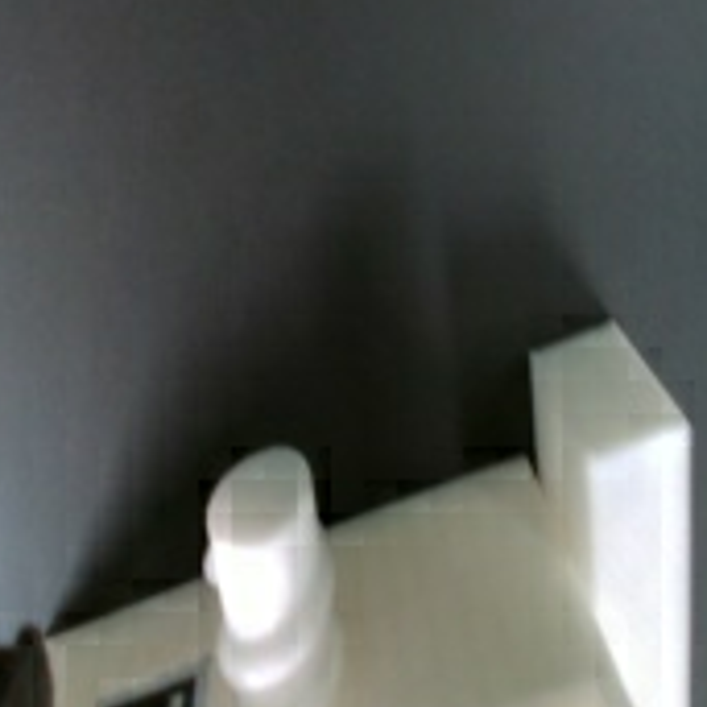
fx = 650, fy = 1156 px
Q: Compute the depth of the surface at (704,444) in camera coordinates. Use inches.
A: 6.8in
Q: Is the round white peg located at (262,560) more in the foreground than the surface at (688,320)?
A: yes
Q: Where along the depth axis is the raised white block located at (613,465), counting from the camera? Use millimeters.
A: 135mm
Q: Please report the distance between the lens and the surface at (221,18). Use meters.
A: 0.136m
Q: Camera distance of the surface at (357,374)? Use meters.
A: 0.157m
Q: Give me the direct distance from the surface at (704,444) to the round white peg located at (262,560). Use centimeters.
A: 12.1cm
